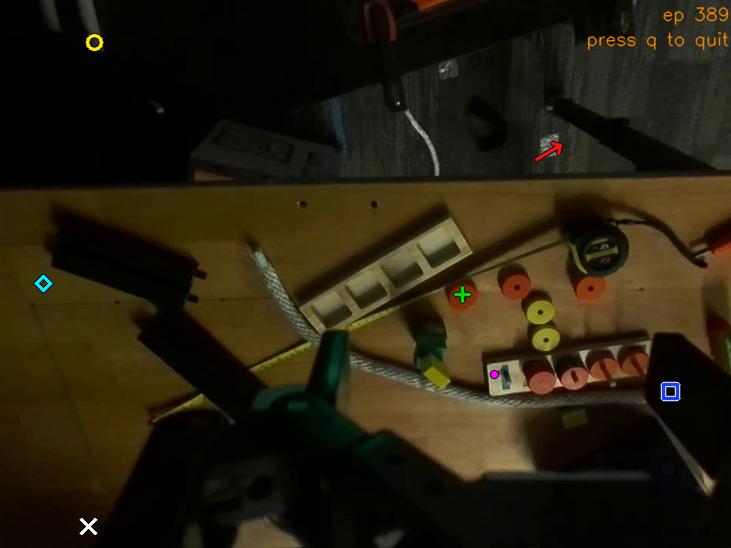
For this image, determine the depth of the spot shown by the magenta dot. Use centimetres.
73.0 cm
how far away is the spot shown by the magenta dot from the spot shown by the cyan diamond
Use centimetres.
57.7 cm
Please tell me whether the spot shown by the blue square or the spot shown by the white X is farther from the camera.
the spot shown by the white X
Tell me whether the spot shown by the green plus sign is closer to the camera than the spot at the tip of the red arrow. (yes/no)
yes
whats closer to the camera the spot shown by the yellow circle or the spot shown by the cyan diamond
the spot shown by the cyan diamond
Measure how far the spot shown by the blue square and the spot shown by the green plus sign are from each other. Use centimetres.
53.9 cm
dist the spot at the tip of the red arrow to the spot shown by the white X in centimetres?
136.5 cm
